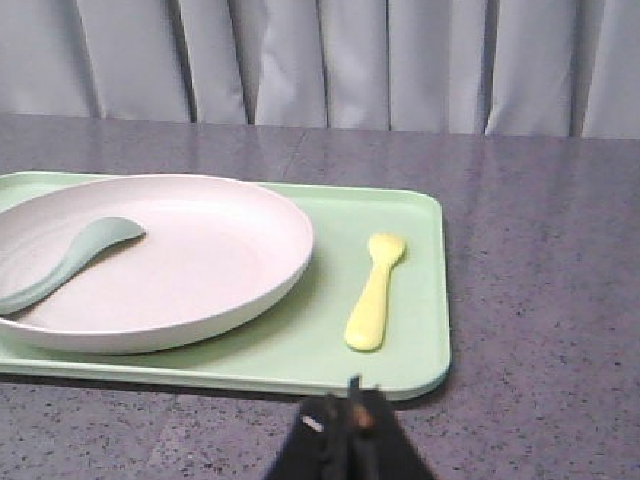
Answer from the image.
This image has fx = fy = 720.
**Question:** What's the range from the camera to the point at <276, 75>? Reply in plain English.
**Answer:** About 0.769 meters.

**Question:** Say the depth of the point at <486, 130>. Reply in plain English.
**Answer:** Somewhere near 0.762 meters.

**Question:** What is the depth value of the point at <239, 72>? Reply in plain English.
**Answer:** Depth: 0.782 meters.

**Question:** Length of the straight line joining the point at <0, 470> and the point at <379, 337>? Reply in plain English.
**Answer:** Estimated: 0.201 meters.

**Question:** Of the point at <624, 113> and the point at <298, 365>, which sits deeper in the scene? Reply in plain English.
**Answer:** The more distant is the point at <624, 113>.

**Question:** depth check: the point at <0, 470> beyond the point at <379, 337>? Reply YES or NO.
**Answer:** NO

